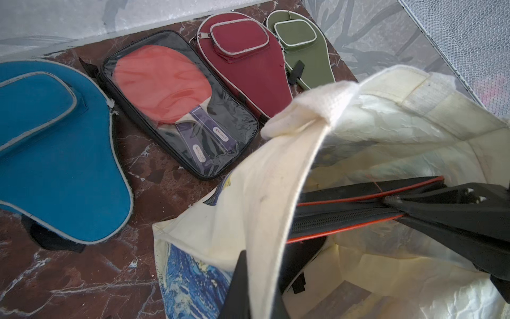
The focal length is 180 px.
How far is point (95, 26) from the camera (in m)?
0.348
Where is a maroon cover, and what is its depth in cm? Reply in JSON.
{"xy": [242, 63], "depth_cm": 39.5}
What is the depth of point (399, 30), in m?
0.507
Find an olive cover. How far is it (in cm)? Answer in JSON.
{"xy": [300, 41], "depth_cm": 50.6}
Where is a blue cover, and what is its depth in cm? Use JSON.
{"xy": [55, 154], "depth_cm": 24.4}
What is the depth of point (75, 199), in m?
0.241
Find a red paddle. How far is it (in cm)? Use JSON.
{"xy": [165, 85], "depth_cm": 33.2}
